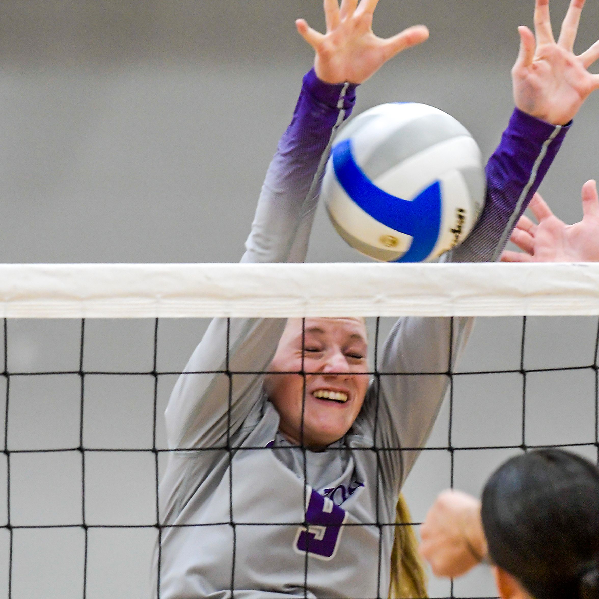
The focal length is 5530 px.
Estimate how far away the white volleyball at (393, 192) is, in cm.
723.0
